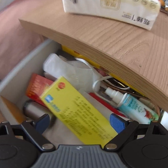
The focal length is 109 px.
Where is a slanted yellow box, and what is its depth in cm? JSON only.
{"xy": [76, 109], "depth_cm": 17.7}
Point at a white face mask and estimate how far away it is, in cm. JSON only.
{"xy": [72, 70], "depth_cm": 21.3}
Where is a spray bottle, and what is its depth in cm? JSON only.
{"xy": [133, 103], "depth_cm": 21.2}
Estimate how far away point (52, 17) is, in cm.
17.2
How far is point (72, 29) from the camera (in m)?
0.150
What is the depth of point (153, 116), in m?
0.197
